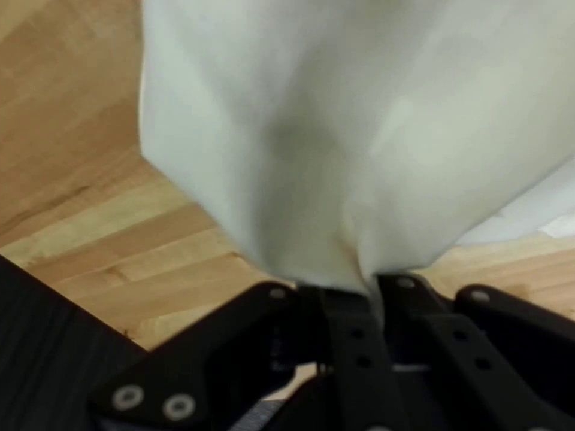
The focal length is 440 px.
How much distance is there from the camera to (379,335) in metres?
0.097

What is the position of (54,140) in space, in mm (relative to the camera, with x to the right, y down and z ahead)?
(-139, -44, 255)

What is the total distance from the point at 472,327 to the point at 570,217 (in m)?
0.189

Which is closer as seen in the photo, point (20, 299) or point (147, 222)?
point (147, 222)

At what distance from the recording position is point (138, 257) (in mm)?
335

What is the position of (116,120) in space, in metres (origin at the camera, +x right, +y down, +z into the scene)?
(-0.094, -0.052, 0.239)

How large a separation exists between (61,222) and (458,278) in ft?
0.930

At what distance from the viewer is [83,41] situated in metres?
0.206

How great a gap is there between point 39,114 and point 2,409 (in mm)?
518

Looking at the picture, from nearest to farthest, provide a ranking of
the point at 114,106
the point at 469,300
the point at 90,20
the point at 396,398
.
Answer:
the point at 396,398 → the point at 469,300 → the point at 90,20 → the point at 114,106

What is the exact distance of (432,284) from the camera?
313 millimetres

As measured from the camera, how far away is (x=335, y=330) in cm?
9.7

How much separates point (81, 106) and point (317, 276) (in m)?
0.177

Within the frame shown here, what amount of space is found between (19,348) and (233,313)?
644 millimetres

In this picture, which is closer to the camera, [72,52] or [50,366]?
[72,52]

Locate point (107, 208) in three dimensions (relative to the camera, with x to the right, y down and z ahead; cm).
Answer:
(-12.3, -0.5, 29.6)

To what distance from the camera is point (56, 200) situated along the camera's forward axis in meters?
0.296

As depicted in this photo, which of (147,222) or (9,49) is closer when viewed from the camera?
(9,49)

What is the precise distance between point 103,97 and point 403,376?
0.205m

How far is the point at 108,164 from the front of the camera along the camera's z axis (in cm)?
26.4

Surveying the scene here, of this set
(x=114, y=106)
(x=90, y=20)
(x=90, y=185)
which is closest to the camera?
(x=90, y=20)

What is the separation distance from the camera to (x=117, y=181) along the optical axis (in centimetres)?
27.4

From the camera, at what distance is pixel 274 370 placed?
4.76 inches
